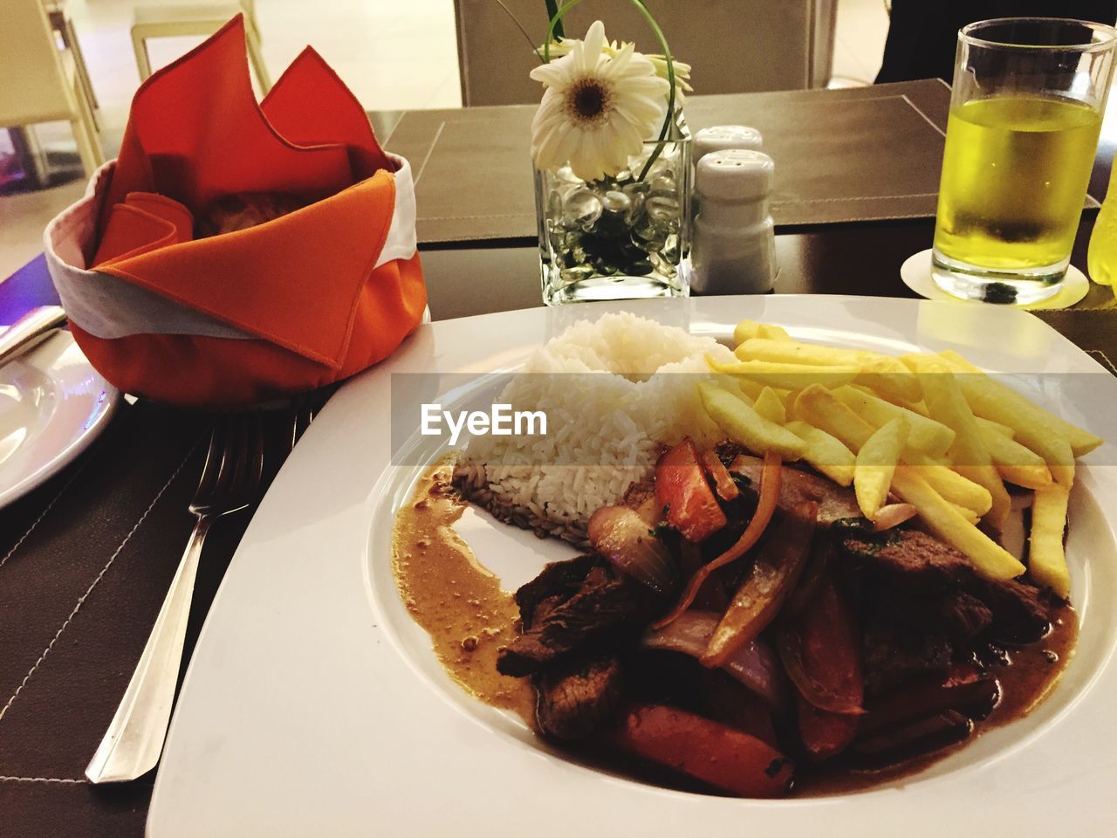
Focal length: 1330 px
Distance of the french fry at x=829, y=355 from the lens (centimetres)?
50.2 cm

What depth does the camera see the red tomato slice at x=706, y=751 at (centimetres)?
39.7 cm

Tell me how far into the scene the fork at x=168, y=626 sits, measured from the camera. (Unit: centimetres)
42.8 cm

Length of the straight line joining the red tomato slice at x=706, y=751 and the fork at x=168, y=626 (centimetres)?
17.5 cm

How far is the yellow beverage at x=1016, y=182 from me, looking through this camera (centimetres)?
58.5 cm

Find which of the point at x=47, y=539 and the point at x=400, y=688 lies farther from the camera.
the point at x=47, y=539

If you measured from the camera, would the point at x=1066, y=192 or the point at x=870, y=679 be closer?
the point at x=870, y=679

